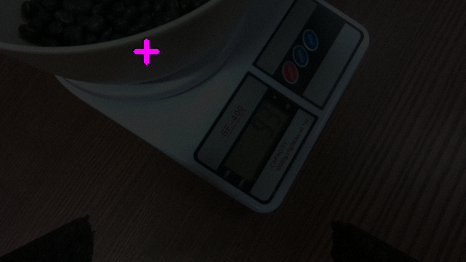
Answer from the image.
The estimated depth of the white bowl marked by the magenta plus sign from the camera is 9.3 cm.
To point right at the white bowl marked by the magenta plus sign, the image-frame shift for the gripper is up.
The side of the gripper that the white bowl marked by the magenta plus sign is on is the left.
